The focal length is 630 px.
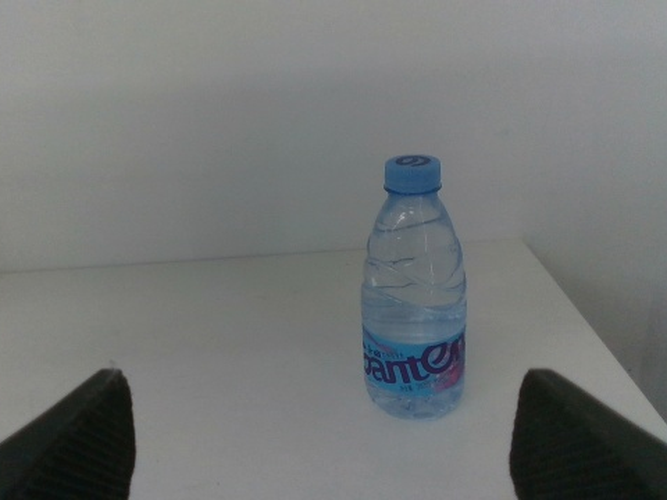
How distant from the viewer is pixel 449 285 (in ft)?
1.25

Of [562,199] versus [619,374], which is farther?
[562,199]

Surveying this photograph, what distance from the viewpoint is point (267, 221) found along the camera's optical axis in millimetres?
651

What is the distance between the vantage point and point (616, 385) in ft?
1.46

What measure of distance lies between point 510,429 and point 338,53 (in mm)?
359

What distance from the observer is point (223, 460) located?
0.38 metres

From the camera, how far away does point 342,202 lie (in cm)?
64.6

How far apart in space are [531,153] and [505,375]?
26.2 centimetres

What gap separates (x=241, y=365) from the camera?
0.48 meters

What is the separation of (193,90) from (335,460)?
371 mm

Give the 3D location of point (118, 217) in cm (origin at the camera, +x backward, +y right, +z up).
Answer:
(-64.1, -22.3, 3.4)

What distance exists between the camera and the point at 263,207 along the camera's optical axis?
644mm

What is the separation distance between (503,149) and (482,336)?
0.21 metres

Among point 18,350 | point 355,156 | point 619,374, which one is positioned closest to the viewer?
point 619,374

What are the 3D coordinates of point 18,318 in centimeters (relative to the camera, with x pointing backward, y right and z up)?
(-55.2, -28.4, -6.2)

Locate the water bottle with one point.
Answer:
[414,290]

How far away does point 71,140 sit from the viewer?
0.60m

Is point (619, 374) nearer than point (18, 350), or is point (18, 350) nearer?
point (619, 374)
